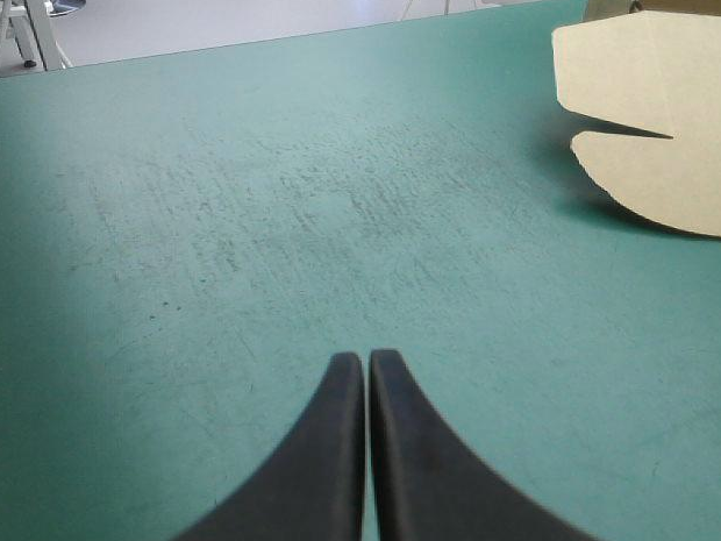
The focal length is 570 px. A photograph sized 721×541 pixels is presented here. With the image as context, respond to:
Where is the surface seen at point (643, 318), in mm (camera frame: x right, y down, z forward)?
(193, 32, 397)

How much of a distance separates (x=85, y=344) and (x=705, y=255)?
0.450m

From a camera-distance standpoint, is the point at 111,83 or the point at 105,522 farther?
the point at 111,83

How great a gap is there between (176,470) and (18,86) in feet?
1.695

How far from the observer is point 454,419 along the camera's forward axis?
0.330 m

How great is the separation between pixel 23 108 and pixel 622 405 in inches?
23.60

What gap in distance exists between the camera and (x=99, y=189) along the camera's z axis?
19.08 inches

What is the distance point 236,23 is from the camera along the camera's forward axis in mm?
2828

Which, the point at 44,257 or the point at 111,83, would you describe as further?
the point at 111,83

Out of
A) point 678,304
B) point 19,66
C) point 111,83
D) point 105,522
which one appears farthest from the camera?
point 19,66

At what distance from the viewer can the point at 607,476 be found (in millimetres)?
309

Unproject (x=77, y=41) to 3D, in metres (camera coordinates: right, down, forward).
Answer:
(-1.277, -1.037, 2.576)

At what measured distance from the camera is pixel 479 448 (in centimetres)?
31.7

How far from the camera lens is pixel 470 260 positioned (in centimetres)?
43.5

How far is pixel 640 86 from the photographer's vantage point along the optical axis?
542 millimetres

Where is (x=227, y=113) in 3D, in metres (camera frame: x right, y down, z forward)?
(-0.140, -0.165, 0.597)

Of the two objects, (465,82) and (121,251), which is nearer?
(121,251)

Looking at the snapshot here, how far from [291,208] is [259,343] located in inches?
5.79

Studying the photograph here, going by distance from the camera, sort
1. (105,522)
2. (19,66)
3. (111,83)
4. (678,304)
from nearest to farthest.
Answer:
(105,522) → (678,304) → (111,83) → (19,66)

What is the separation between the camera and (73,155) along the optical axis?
1.713ft

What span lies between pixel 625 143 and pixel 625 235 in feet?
0.305

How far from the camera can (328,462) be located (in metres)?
0.078

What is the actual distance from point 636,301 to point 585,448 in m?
0.136
